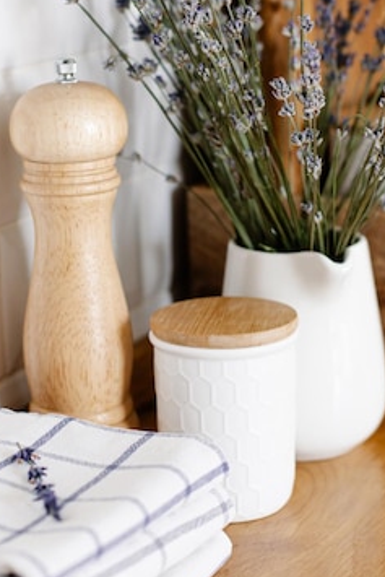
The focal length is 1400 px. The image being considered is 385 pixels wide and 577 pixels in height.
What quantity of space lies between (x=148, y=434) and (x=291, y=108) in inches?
9.4

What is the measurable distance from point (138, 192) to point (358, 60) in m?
0.29

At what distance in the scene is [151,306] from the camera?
1225mm

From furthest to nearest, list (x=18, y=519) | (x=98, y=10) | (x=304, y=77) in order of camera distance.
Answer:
(x=98, y=10)
(x=304, y=77)
(x=18, y=519)

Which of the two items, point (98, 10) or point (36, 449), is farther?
point (98, 10)

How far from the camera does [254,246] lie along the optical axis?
1.07 m

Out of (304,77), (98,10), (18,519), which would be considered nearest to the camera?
(18,519)

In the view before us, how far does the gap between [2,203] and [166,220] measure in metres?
0.24

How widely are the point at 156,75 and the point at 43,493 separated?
1.24 ft

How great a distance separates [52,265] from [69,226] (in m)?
0.03

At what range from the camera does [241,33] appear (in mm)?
1056

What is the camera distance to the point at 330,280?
1.03 m

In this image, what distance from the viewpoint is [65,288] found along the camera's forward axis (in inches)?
38.8

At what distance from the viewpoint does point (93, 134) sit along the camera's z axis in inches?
37.3

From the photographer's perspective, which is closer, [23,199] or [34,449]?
[34,449]

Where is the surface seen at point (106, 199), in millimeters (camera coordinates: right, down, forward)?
(-61, -63, 983)

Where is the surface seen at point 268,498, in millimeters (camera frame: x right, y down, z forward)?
(52, 144, 969)

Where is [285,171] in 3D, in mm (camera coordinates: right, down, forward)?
(70, -88, 1052)

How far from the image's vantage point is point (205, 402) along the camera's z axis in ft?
3.10

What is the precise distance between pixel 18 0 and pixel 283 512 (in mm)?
409

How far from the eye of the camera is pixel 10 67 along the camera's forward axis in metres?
1.00

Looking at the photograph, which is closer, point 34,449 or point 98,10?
point 34,449

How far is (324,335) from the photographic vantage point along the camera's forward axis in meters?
1.04
